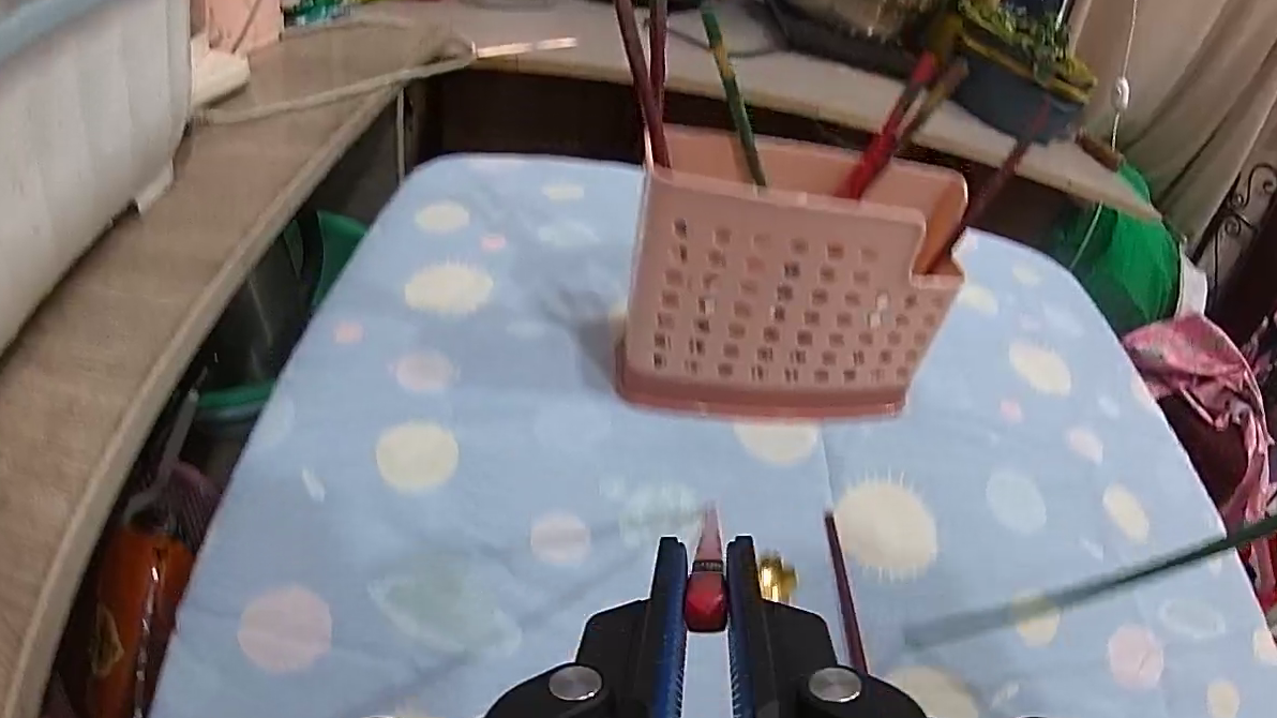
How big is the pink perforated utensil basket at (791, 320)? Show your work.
Physical span ≈ 16.0 cm
Edge pixels: (776, 417), (814, 145)
Apparent span = √((814 - 776)² + (417 - 145)²) = 275 px
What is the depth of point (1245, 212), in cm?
112.5
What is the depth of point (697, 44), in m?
0.806
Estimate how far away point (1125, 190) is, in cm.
87.9
